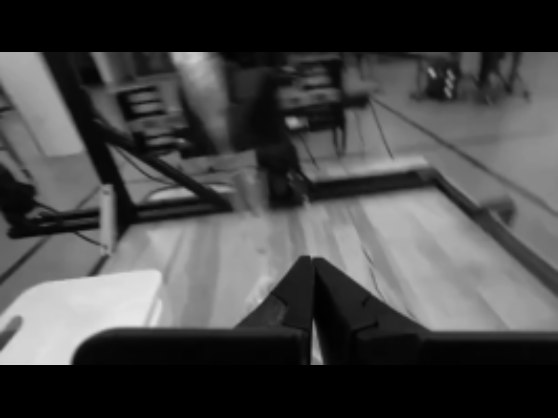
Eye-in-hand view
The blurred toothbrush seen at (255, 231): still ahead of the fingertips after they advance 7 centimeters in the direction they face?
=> Yes
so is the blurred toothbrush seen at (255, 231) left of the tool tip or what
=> Yes
